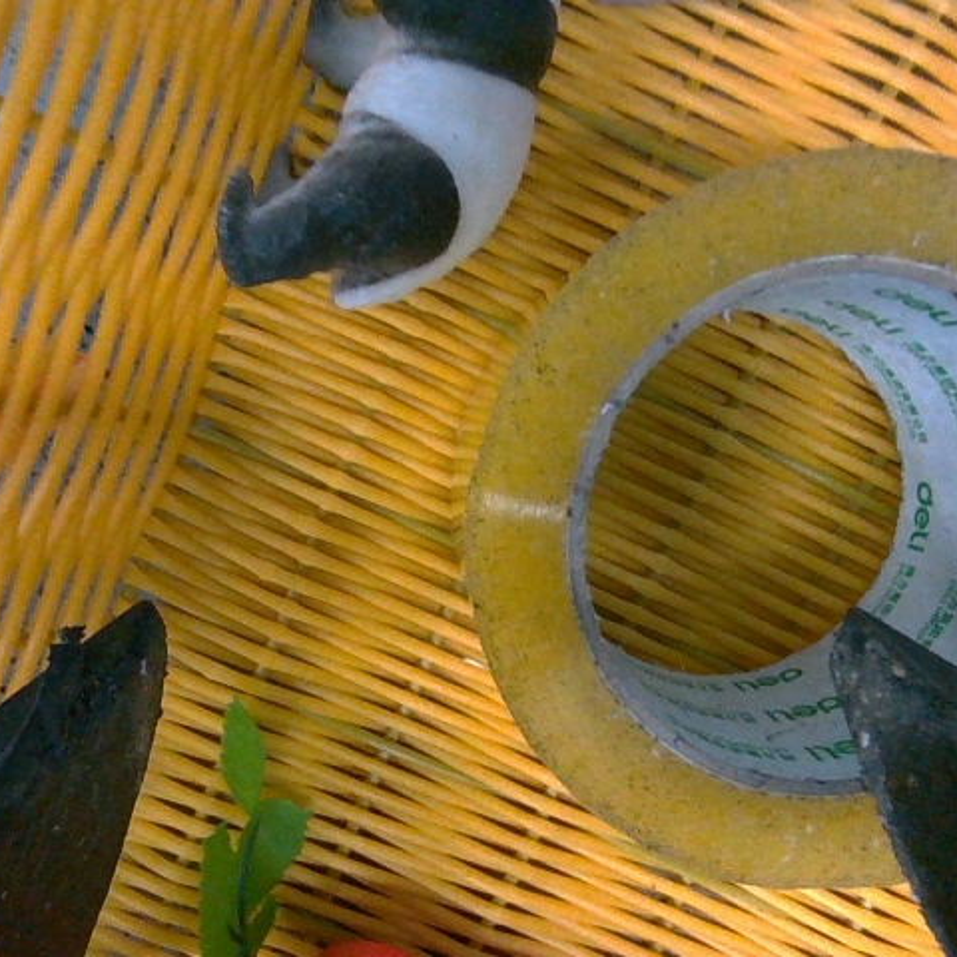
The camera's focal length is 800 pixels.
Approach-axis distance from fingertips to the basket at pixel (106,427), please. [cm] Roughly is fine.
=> 5
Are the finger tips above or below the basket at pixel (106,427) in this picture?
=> below
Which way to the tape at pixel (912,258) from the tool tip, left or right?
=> right
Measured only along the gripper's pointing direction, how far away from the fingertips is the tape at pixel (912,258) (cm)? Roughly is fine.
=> 3
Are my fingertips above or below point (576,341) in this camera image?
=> below
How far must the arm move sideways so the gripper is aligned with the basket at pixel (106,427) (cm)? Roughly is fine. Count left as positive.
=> 7
